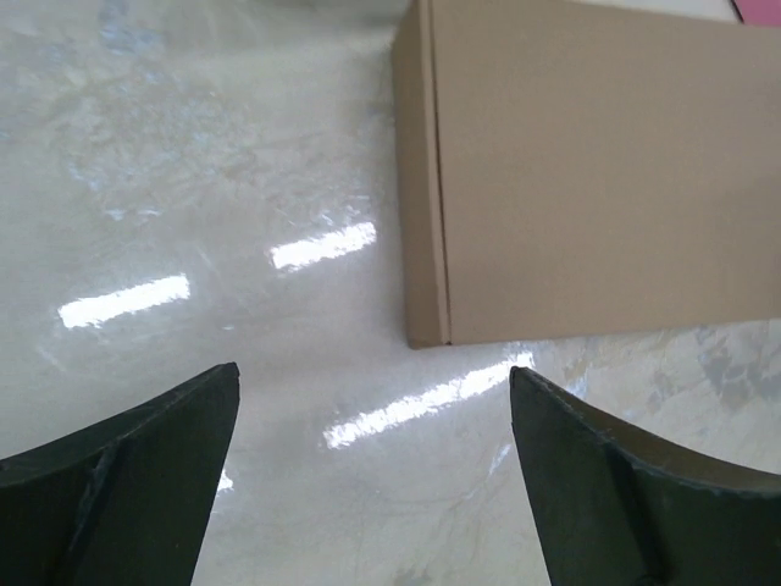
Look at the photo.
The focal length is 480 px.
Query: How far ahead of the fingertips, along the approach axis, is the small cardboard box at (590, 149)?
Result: 0.15m
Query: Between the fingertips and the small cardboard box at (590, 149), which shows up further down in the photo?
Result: the fingertips
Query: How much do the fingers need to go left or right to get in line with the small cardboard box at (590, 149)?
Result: 0.11m to the right
